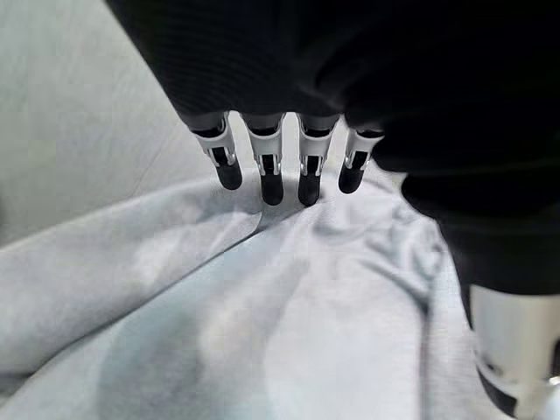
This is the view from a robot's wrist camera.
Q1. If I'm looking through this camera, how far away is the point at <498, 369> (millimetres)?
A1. It's about 75 mm away.

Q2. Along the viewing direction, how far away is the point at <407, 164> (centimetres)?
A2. Depth: 6.0 cm.

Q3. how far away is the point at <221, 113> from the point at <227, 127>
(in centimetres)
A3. 2.2 cm or so.

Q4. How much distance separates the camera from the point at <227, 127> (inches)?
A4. 4.9 in from the camera.

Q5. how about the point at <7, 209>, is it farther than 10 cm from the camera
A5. Yes.

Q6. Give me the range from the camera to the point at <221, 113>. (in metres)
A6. Depth: 0.104 m.

